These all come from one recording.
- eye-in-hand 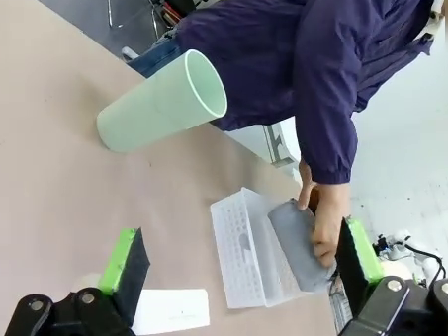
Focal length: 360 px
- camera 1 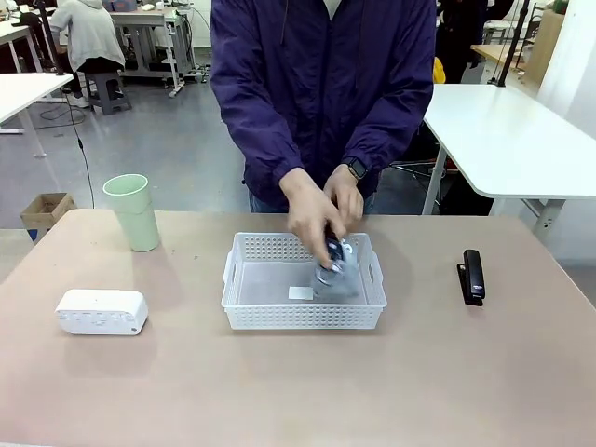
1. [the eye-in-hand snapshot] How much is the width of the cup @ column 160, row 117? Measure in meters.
0.076
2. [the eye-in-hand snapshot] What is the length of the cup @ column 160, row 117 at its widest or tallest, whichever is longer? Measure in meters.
0.175
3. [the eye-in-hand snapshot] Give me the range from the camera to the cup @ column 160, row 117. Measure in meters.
0.416
